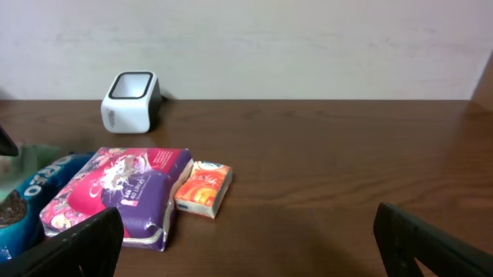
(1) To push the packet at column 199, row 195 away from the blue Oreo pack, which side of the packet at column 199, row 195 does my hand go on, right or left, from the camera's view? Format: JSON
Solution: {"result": "left"}
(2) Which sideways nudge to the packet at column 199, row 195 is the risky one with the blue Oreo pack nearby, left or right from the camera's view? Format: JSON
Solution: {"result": "left"}
